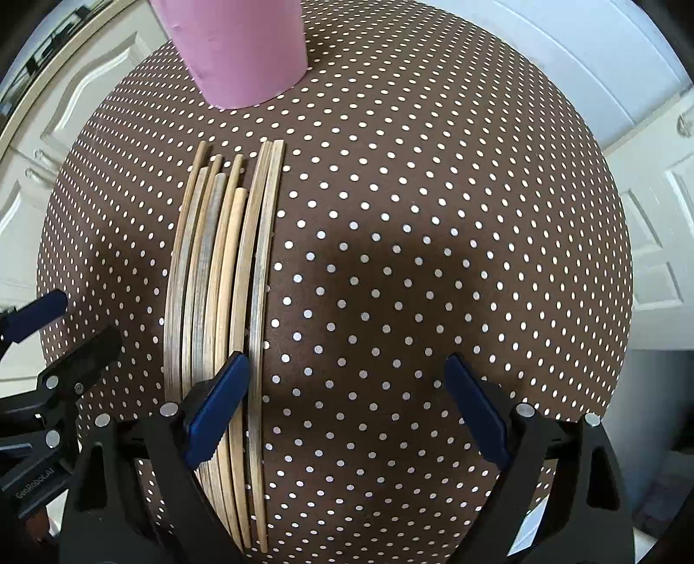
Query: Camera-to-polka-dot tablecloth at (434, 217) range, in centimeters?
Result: 13.0 centimetres
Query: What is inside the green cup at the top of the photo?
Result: The cup is pink, not green.
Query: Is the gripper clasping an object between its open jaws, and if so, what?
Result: No, nothing is clasped between the open jaws.
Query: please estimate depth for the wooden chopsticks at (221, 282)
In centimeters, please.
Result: 11.9 centimetres
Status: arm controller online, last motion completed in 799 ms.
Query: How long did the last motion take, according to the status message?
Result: The last motion took 799 ms.
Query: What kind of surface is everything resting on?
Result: A round table with a patterned cover
